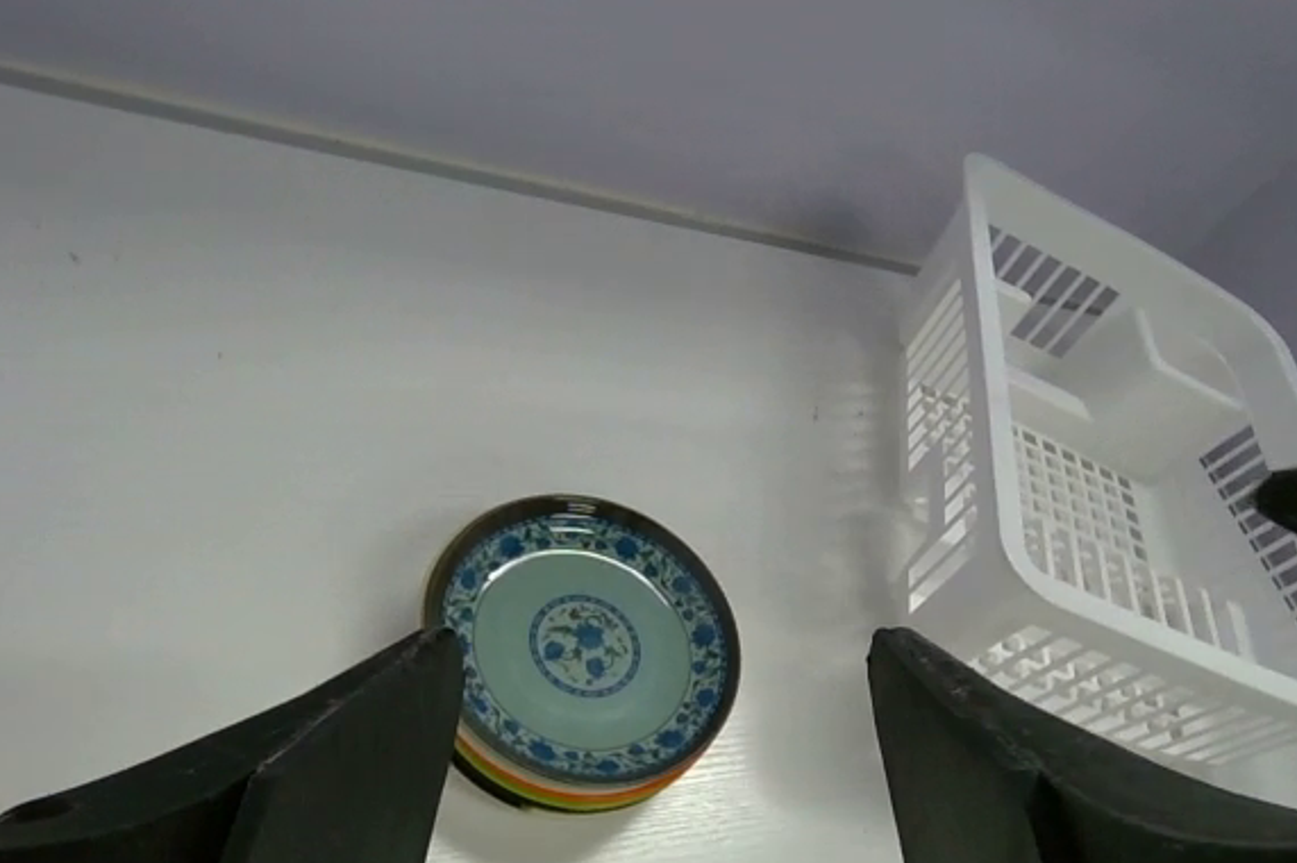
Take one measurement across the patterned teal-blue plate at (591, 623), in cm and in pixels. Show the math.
Physical size ≈ 14.7 cm
Edges: (533, 498), (640, 780)
Size in pixels = √((640 − 533)² + (780 − 498)²) = 302 px
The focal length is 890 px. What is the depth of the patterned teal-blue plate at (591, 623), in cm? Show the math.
Distance = focal length × physical size ÷ size in pixels = 890 × 14.7 ÷ 302 = 43.3 cm
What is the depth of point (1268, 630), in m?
0.62
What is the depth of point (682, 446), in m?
0.57
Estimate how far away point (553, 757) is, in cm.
38.4
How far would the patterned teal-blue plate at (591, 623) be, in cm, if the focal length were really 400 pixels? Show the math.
Distance = focal length × physical size ÷ size in pixels = 400 × 14.7 ÷ 302 = 19.5 cm
